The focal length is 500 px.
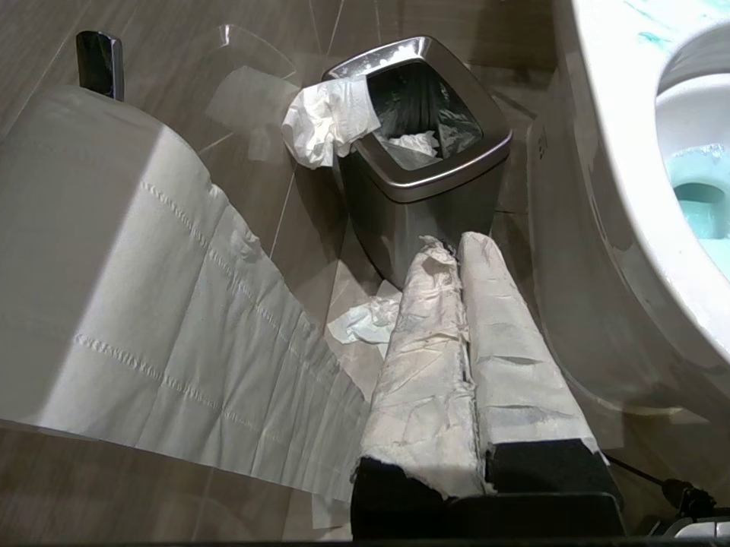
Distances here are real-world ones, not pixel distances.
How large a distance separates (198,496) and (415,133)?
552mm

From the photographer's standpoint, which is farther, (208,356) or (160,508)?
(160,508)

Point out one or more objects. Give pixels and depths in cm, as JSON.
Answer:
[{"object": "steel bin", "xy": [427, 166], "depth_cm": 54.8}]

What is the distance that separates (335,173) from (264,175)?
16.9 centimetres

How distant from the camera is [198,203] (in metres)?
0.193

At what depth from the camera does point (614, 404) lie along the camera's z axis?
666mm

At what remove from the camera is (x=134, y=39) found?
29.3cm

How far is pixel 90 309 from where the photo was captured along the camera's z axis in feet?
0.485

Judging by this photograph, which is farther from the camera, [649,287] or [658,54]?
[658,54]

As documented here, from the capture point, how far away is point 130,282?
0.160 metres

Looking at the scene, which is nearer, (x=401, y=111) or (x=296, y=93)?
(x=296, y=93)

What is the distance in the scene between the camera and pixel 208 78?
1.239ft

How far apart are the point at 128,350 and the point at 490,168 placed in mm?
475

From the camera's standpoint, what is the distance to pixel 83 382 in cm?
14.6

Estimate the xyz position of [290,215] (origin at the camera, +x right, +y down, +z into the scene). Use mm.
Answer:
(-86, -69, 588)

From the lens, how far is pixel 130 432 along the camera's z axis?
166 millimetres

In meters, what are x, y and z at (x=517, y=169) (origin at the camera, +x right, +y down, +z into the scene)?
(0.288, -0.198, 0.908)

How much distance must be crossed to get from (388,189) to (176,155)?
38.4cm
